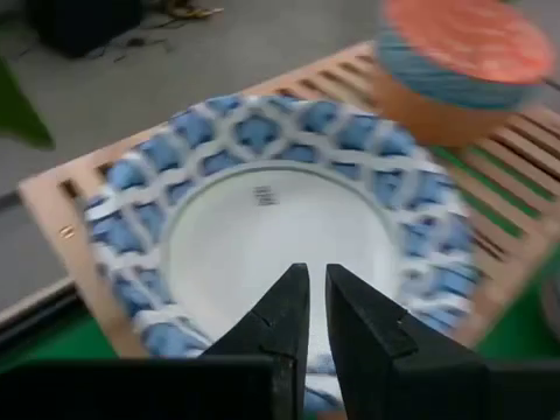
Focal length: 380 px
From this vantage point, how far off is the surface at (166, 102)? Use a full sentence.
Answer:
Measured from the camera, the surface at (166, 102) is 199.7 centimetres away.
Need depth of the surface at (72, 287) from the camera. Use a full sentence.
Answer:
The surface at (72, 287) is at a depth of 37.1 centimetres.
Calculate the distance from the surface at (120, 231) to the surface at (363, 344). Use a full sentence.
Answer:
From the surface at (120, 231) to the surface at (363, 344) it is 13.6 centimetres.
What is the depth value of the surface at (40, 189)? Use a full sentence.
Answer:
From where the picture was taken, the surface at (40, 189) is about 24.9 centimetres away.
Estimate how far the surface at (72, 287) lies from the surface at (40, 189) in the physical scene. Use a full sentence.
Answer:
Going straight from the surface at (40, 189) to the surface at (72, 287) covers 15.9 centimetres.
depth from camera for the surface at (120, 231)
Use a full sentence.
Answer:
Along the camera's viewing axis, the surface at (120, 231) is 17.2 centimetres out.
